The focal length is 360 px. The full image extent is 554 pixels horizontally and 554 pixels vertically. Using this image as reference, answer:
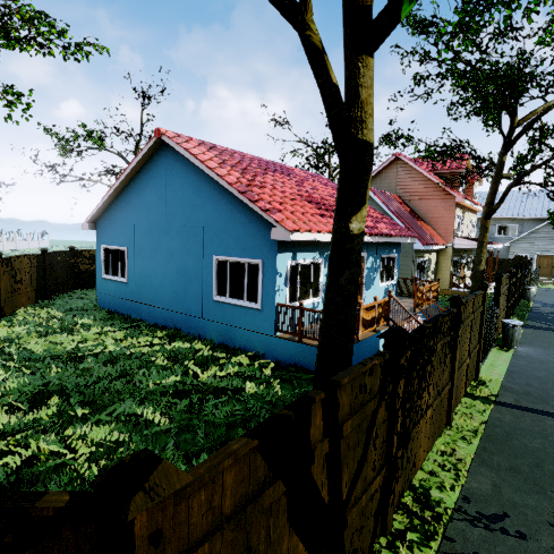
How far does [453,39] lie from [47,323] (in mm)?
14643

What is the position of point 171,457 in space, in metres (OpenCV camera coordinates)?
(-1.63, 2.78, 5.69)

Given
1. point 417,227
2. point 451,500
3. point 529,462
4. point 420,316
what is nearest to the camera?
point 451,500

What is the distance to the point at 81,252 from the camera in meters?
20.3

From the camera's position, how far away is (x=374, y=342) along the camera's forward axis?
10878 mm

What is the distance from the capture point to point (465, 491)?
18.0 feet

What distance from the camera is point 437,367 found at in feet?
20.3

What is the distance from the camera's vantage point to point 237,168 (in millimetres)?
11972

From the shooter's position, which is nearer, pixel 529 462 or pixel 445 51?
pixel 529 462

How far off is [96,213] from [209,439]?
12.3 meters

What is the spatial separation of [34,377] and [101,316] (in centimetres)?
695

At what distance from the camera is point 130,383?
28.3 feet

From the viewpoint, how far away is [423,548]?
14.6ft

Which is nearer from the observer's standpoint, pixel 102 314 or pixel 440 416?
pixel 440 416

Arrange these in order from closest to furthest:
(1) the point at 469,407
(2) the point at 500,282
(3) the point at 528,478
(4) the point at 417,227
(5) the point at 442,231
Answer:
(3) the point at 528,478 → (1) the point at 469,407 → (2) the point at 500,282 → (4) the point at 417,227 → (5) the point at 442,231

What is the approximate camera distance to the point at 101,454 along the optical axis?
5854 mm

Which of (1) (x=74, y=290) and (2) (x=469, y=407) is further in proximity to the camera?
(1) (x=74, y=290)

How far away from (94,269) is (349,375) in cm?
2095

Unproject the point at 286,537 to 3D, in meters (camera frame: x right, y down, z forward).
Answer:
(0.07, 1.94, 2.74)

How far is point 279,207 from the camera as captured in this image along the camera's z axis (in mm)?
10254

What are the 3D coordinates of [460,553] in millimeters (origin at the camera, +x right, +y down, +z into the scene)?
(2216, 3324, 4396)

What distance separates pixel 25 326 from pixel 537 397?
15.5 m

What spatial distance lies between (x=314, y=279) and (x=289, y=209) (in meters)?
2.45
